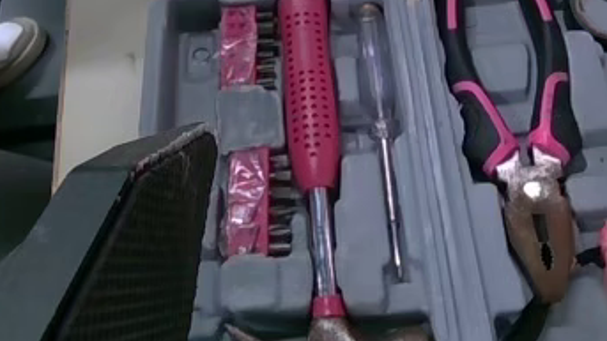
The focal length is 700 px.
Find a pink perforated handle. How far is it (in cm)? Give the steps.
Position in the image: (303, 11)
Edge pixels: (283, 94), (334, 89)
Span in the image = √((334 - 283)² + (94 - 89)²) = 51 px
Physical span ≈ 2.3 cm
Depth = focal length × physical span / span in the image = 700 × 2.3 / 51 = 31.6 cm
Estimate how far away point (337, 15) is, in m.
0.338
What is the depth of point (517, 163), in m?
0.290
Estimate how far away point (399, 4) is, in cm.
33.0
